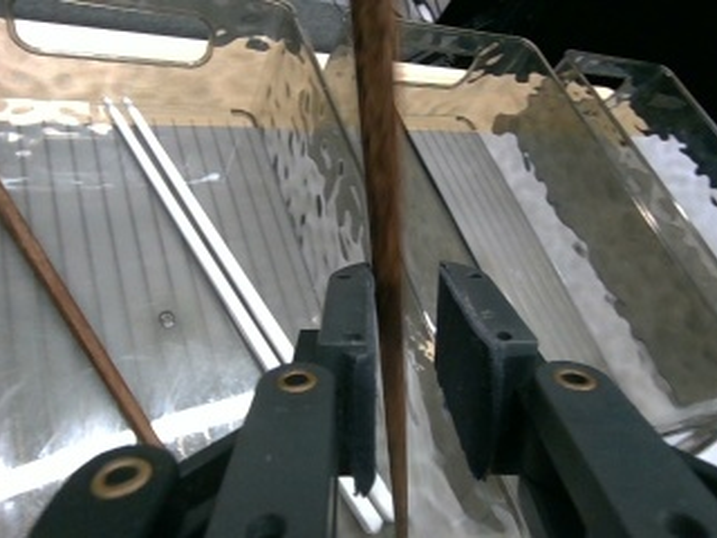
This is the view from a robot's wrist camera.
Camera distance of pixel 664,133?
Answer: Pixel 664,133 sits about 44.2 cm away.
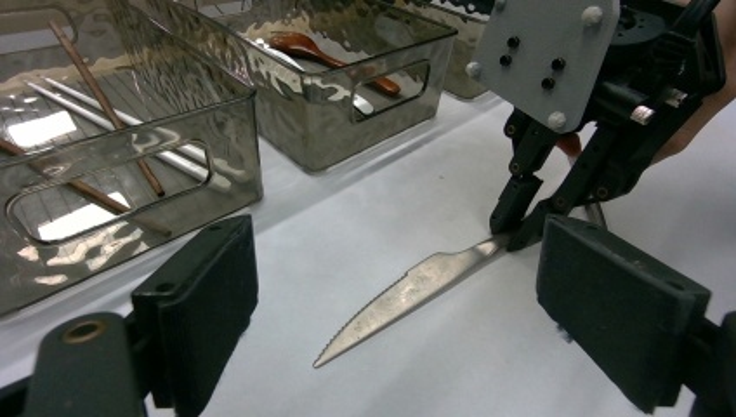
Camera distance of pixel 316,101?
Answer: Pixel 316,101 sits about 23.5 cm away.
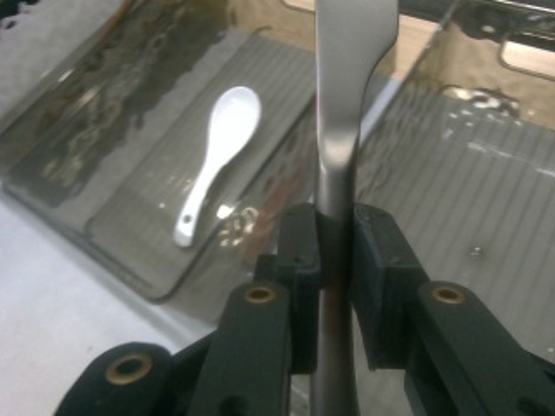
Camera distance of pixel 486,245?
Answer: Pixel 486,245 sits about 23.3 cm away.
